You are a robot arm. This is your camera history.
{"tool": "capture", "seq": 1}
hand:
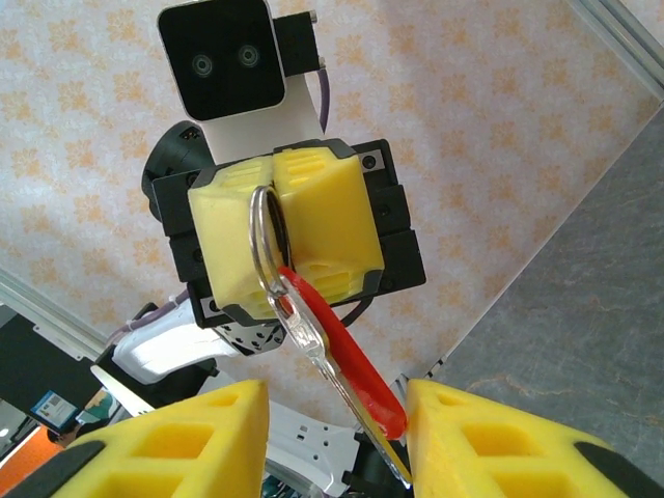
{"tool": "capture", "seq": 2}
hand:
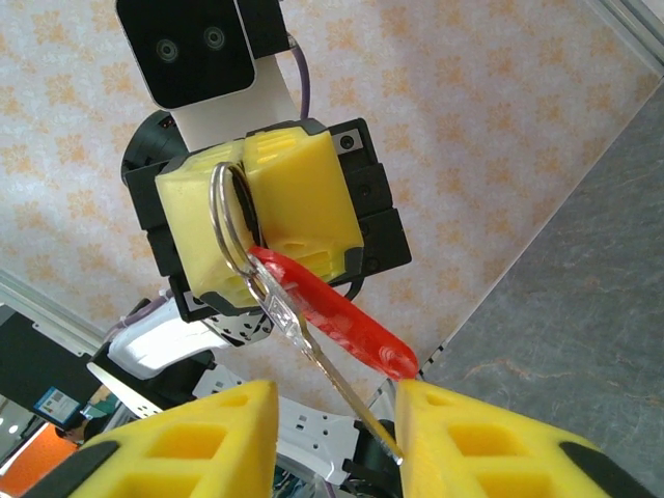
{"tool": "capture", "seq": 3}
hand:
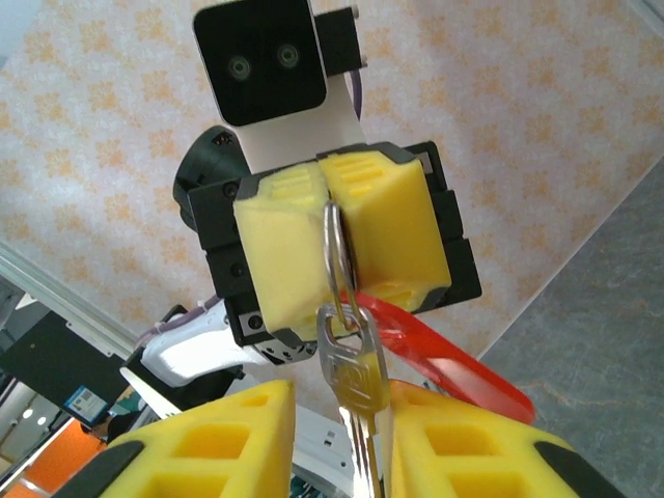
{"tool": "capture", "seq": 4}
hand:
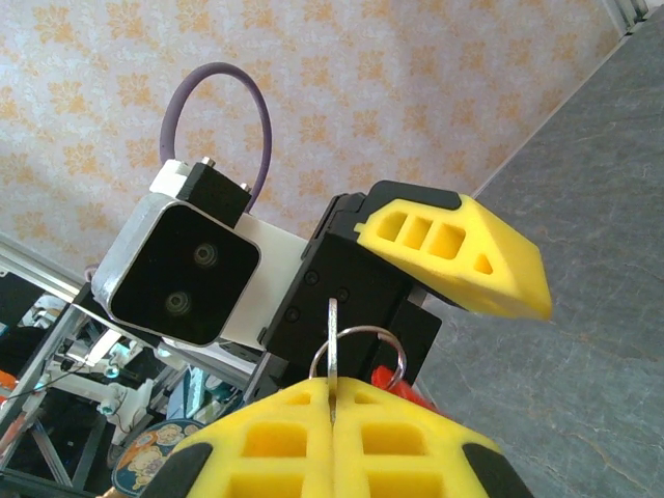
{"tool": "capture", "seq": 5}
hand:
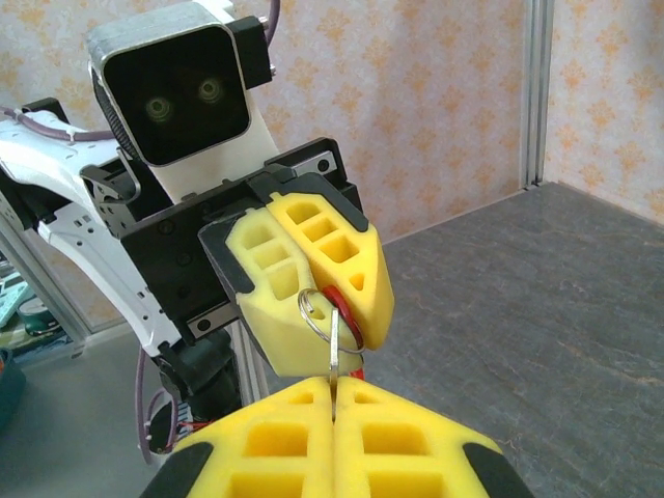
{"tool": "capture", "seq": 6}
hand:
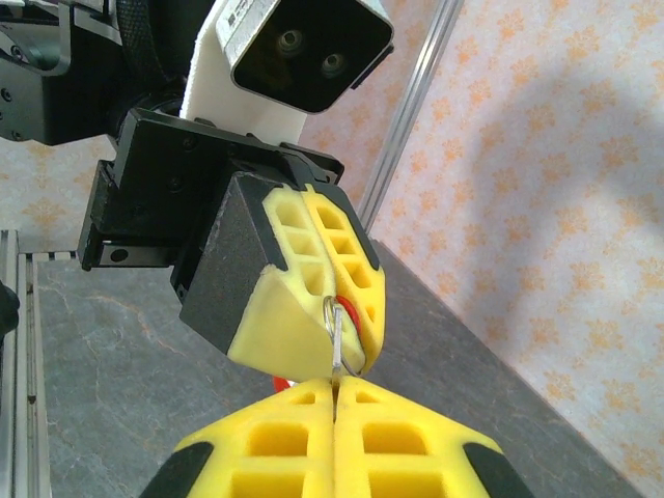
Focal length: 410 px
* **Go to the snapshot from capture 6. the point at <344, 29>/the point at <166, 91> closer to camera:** point at <344, 29>
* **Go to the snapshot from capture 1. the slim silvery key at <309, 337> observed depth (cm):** 8.6
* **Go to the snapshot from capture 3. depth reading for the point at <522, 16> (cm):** 66.5
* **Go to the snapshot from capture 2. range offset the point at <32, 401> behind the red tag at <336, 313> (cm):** 70.4
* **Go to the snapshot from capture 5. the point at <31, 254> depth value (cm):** 67.0
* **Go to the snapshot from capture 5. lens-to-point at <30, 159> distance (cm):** 36.4
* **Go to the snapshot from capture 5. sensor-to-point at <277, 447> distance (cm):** 7.4
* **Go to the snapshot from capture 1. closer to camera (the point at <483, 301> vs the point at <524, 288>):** point at <524, 288>
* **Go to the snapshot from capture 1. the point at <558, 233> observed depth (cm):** 67.8
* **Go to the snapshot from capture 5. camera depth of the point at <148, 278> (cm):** 15.9
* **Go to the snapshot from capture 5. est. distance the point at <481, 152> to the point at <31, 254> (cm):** 88.4
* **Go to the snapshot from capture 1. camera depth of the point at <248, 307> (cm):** 11.3
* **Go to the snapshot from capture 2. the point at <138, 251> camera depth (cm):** 72.3
